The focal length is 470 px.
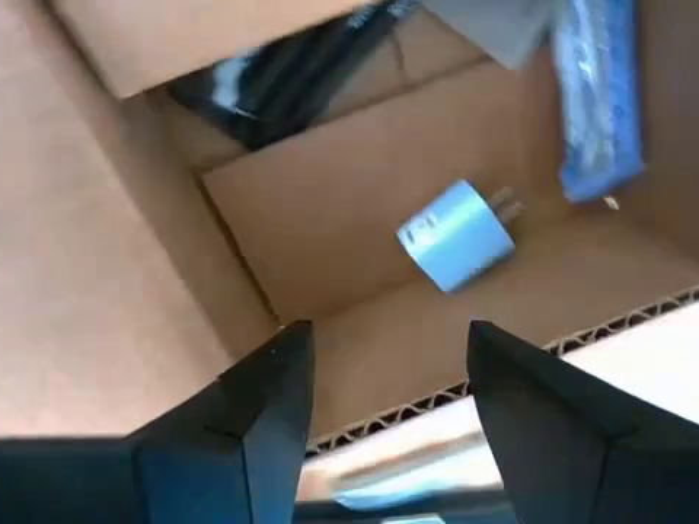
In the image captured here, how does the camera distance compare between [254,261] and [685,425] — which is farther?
[254,261]

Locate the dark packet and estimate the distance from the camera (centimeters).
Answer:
[294, 73], 20.3 centimeters

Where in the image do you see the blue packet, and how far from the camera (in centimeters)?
(597,101), 21.2 centimeters

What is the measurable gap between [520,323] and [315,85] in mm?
138

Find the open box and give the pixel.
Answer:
[18,249]

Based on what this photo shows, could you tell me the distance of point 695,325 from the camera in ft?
1.160

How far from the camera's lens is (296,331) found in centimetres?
9.5

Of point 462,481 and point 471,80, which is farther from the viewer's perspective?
point 462,481

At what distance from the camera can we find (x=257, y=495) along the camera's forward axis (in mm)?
62

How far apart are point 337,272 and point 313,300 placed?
0.021 meters

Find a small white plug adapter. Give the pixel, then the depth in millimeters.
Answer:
(459,232), 242 millimeters

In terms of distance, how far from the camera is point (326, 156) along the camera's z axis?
22.8cm

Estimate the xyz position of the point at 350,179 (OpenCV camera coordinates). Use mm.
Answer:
(0, -41, 237)

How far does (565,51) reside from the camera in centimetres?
20.7

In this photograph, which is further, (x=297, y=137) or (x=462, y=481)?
(x=462, y=481)

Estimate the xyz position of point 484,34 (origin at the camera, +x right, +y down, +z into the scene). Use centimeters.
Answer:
(5.9, -10.0, 20.7)

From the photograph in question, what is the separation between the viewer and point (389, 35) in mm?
206

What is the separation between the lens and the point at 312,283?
262mm

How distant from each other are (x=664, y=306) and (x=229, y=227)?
0.643ft

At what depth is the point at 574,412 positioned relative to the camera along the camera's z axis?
6.6 centimetres

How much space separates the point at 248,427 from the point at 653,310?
188mm
